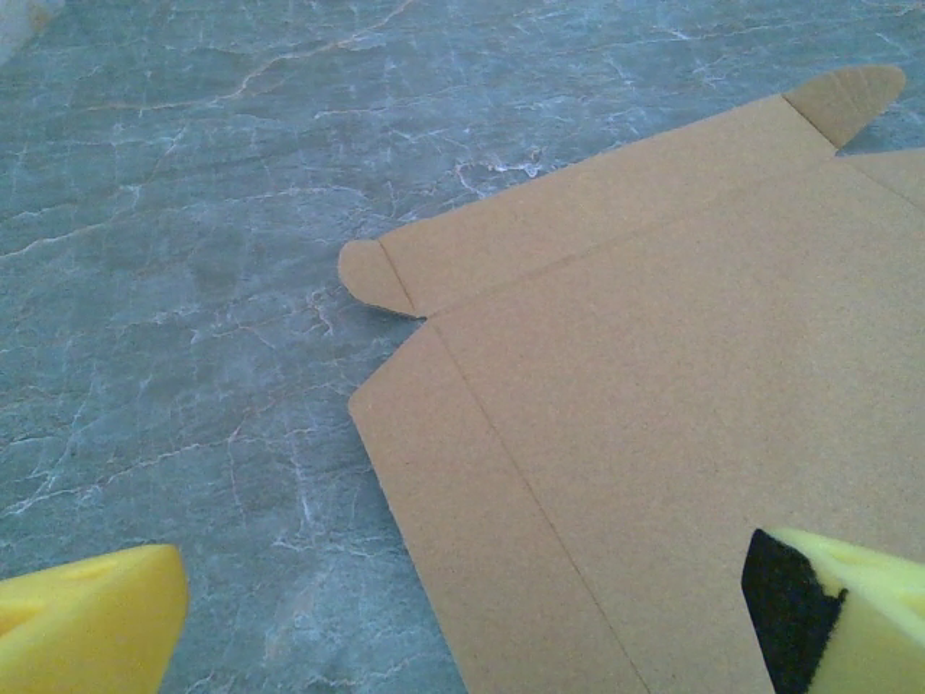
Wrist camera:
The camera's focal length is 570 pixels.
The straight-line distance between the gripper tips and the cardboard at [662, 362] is 11.9 cm.
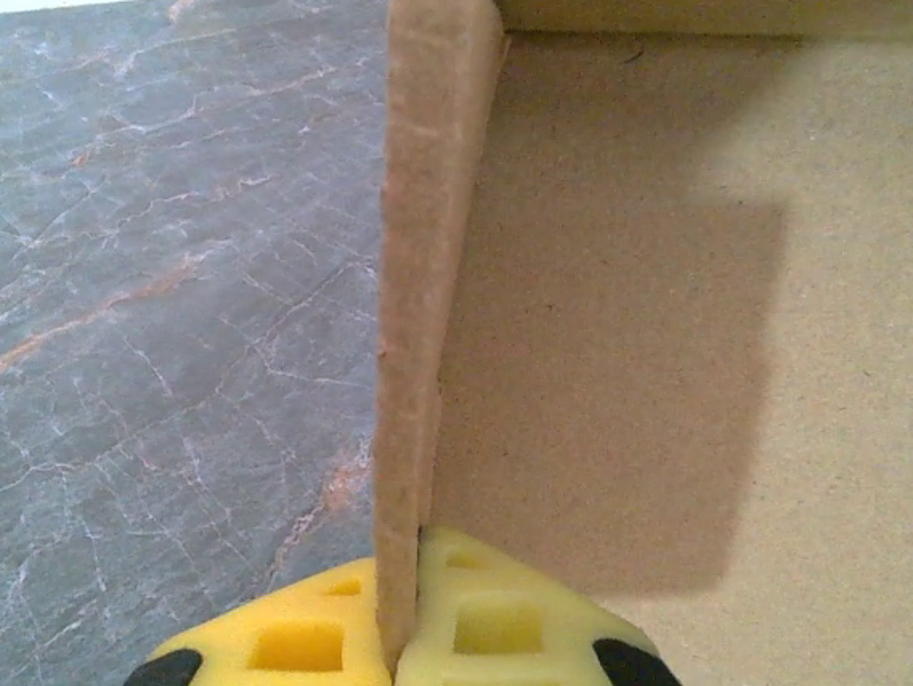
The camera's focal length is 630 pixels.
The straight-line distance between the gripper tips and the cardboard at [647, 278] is 7.1 cm.
